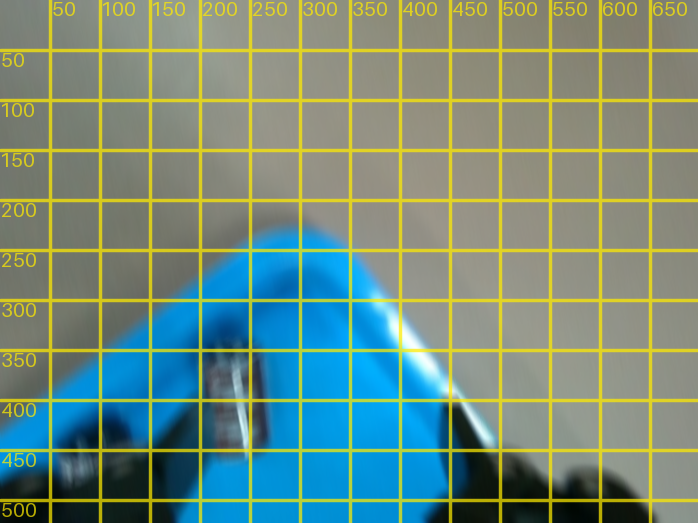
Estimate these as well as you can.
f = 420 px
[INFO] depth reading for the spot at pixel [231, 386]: 18.0 centimetres
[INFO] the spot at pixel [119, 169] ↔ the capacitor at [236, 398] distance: 12.1 centimetres
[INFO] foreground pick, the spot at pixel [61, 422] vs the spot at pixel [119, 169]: The spot at pixel [61, 422]
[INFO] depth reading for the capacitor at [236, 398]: 18.1 centimetres
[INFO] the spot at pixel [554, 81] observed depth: 23.0 centimetres
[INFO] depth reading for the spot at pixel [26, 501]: 9.3 centimetres
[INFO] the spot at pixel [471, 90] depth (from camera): 22.3 centimetres
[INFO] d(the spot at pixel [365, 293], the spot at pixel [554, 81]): 16.0 centimetres
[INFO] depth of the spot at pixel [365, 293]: 19.0 centimetres
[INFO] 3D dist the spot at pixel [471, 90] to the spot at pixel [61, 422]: 24.7 centimetres
